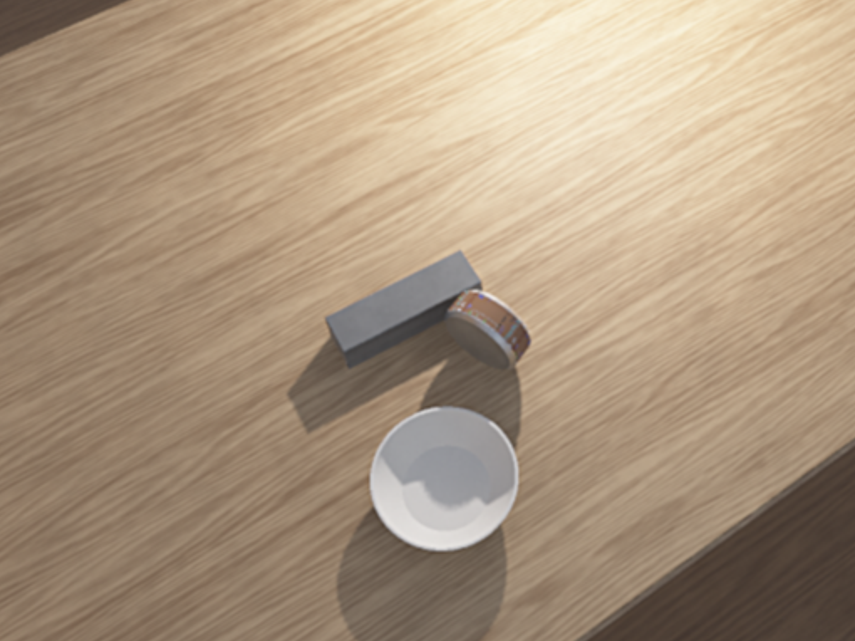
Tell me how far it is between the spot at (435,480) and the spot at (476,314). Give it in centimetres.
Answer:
16.1cm
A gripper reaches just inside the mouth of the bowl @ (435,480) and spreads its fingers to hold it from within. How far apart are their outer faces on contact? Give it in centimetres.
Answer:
13.1cm
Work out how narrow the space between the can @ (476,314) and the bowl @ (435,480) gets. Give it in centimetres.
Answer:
5.9cm
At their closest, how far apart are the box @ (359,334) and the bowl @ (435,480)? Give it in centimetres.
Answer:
9.2cm
